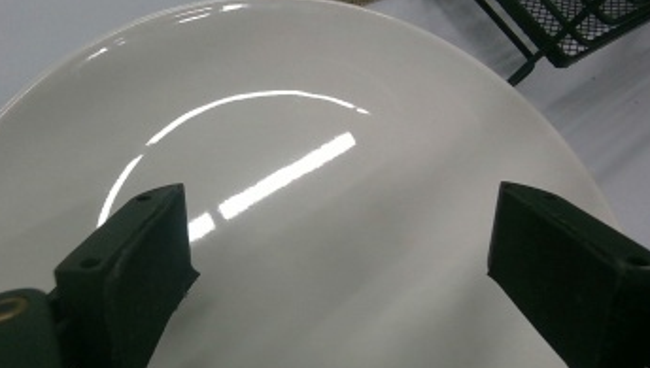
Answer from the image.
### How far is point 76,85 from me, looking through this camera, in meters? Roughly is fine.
Somewhere near 0.12 m.

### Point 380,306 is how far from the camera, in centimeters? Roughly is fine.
I'd estimate 14 cm.

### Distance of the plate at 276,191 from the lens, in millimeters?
The depth is 143 mm.

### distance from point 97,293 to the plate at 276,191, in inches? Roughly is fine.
roughly 3 in

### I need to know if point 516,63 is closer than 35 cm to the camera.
Yes.

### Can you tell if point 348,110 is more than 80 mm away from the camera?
Yes.

